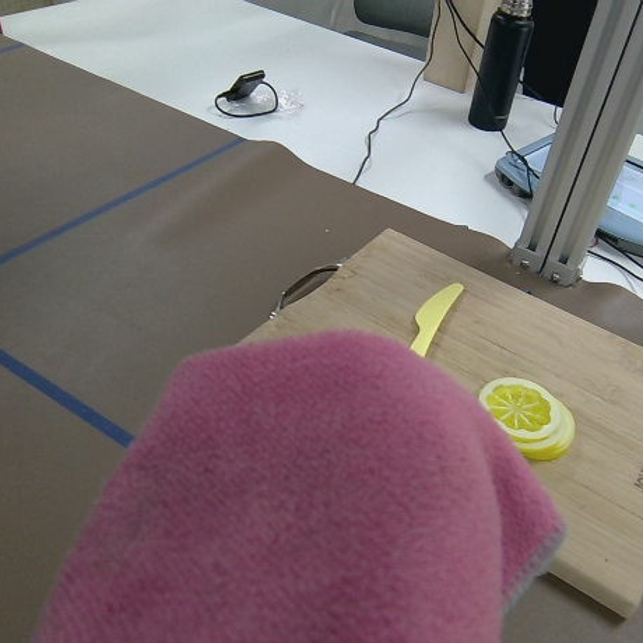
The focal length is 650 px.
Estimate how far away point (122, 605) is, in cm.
11.7
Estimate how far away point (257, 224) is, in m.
0.65
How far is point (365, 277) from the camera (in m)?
0.58
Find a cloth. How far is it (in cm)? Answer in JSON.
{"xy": [318, 506], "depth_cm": 12.8}
